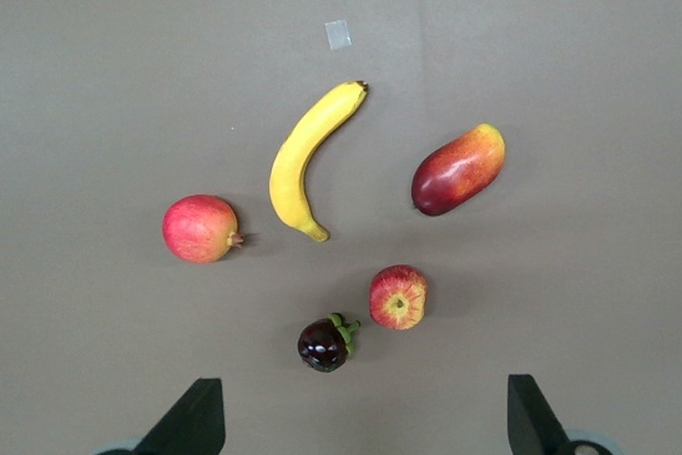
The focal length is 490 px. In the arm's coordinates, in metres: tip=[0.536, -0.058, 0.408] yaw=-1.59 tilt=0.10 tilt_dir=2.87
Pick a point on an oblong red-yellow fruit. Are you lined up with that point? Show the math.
Oblong red-yellow fruit: pixel (458, 171)
Spot straight below the gripper: (399, 193)
Gap right in the picture ≈ 0.063 m
Gap up in the picture ≈ 0.031 m
Picture right, in the arm's axes = (cos(yaw), sin(yaw)) = (cos(-1.59), sin(-1.59)) = (-0.019, -1.000)
Picture up, in the arm's axes = (-sin(yaw), cos(yaw)) = (1.000, -0.019)
Move = gap right * picture right + gap up * picture up = 0.063 * (-0.019, -1.000) + 0.031 * (1.000, -0.019) = (0.030, -0.064) m
New position = tip + move = (0.536, -0.058) + (0.030, -0.064) = (0.566, -0.122) m
Length of the move = sqrt(0.030^2 + (-0.064)^2) = 0.071 m
Lined up (within 0.02 m)? 0.071 >= 0.02, so no
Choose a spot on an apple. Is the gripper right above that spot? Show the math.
Apple: pixel (399, 287)
Spot straight below the gripper: (399, 193)
Gap right in the picture ≈ 0.000 m
Gap up in the picture ≈ -0.094 m
Picture right, in the arm's axes = (cos(yaw), sin(yaw)) = (cos(-1.59), sin(-1.59)) = (-0.019, -1.000)
Picture up, in the arm's axes = (-sin(yaw), cos(yaw)) = (1.000, -0.019)
Move = gap right * picture right + gap up * picture up = 0.000 * (-0.019, -1.000) + (-0.094) * (1.000, -0.019) = (-0.094, 0.002) m
New position = tip + move = (0.536, -0.058) + (-0.094, 0.002) = (0.442, -0.056) m
Length of the move = sqrt((-0.094)^2 + 0.002^2) = 0.094 m
Lined up (within 0.02 m)? 0.094 >= 0.02, so no
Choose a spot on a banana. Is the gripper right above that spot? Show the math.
Banana: pixel (341, 102)
Spot straight below the gripper: (399, 193)
Gap right in the picture ≈ -0.060 m
Gap up in the picture ≈ 0.105 m
Picture right, in the arm's axes = (cos(yaw), sin(yaw)) = (cos(-1.59), sin(-1.59)) = (-0.019, -1.000)
Picture up, in the arm's axes = (-sin(yaw), cos(yaw)) = (1.000, -0.019)
Move = gap right * picture right + gap up * picture up = -0.060 * (-0.019, -1.000) + 0.105 * (1.000, -0.019) = (0.106, 0.058) m
New position = tip + move = (0.536, -0.058) + (0.106, 0.058) = (0.642, 0.000) m
Length of the move = sqrt(0.106^2 + 0.058^2) = 0.121 m
Lined up (within 0.02 m)? 0.121 >= 0.02, so no
